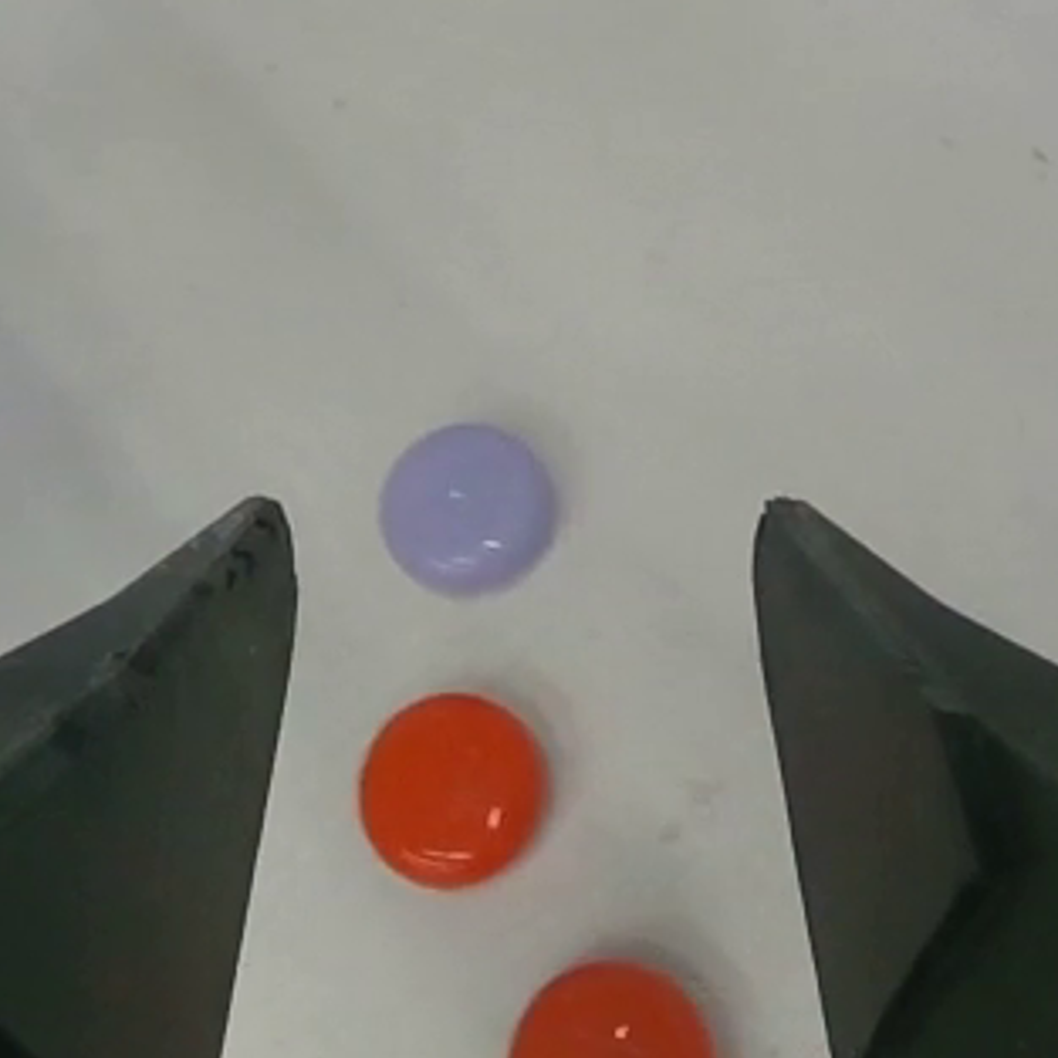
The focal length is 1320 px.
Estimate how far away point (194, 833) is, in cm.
10.5
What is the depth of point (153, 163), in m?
0.473
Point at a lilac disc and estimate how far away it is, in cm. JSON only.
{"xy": [471, 498], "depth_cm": 37.0}
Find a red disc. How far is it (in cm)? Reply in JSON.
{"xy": [613, 1052], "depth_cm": 29.9}
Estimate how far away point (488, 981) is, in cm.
33.1
